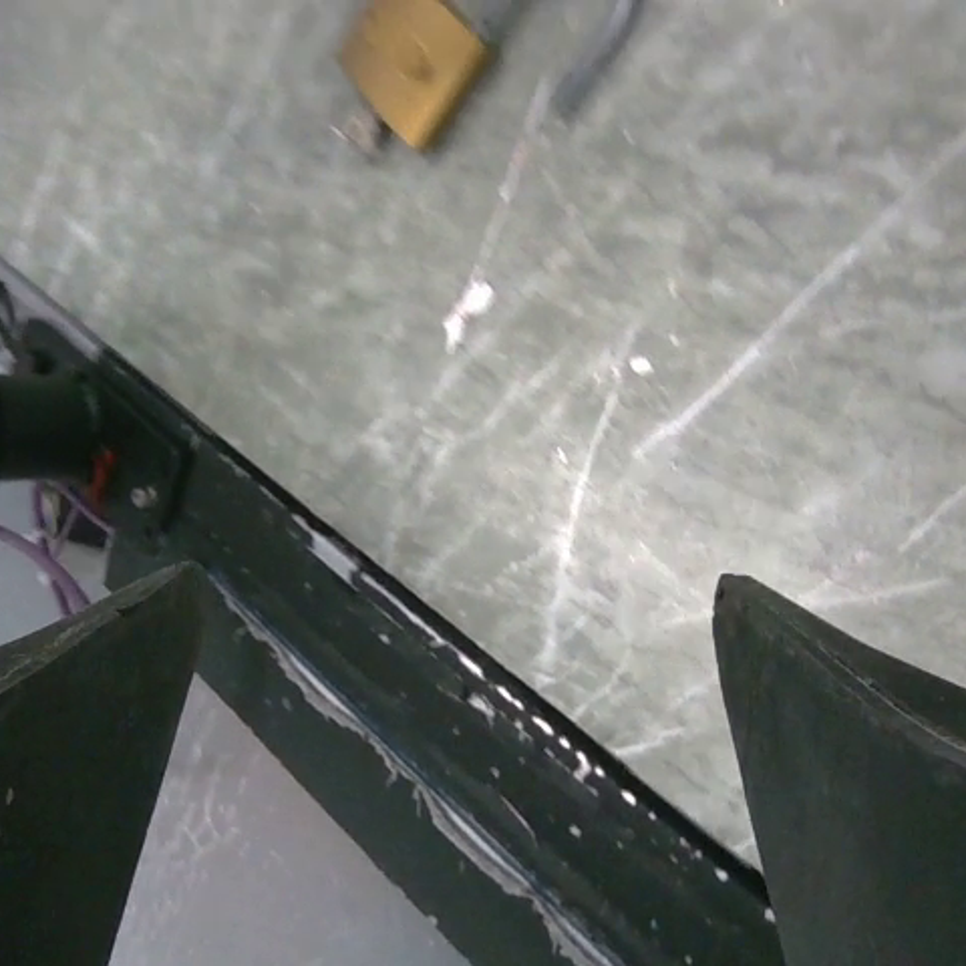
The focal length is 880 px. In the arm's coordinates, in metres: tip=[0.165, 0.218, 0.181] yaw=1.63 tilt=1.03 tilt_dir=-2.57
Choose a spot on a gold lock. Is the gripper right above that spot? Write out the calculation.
Gold lock: pixel (415, 55)
Going straight down, the gripper lands at: (801, 527)
Error right in the image: about -0.146 m
Error up in the image: about 0.184 m
Image right, in the arm's axes = (cos(yaw), sin(yaw)) = (cos(1.63), sin(1.63)) = (-0.059, 0.998)
Image up, in the arm's axes = (-sin(yaw), cos(yaw)) = (-0.998, -0.059)
Move = error right * image right + error up * image up = -0.146 * (-0.059, 0.998) + 0.184 * (-0.998, -0.059) = (-0.175, -0.157) m
New position = tip + move = (0.165, 0.218) + (-0.175, -0.157) = (-0.010, 0.061) m
Distance to move = sqrt((-0.175)^2 + (-0.157)^2) = 0.235 m
Lined up (within 0.02 m)? 0.235 >= 0.02, so no
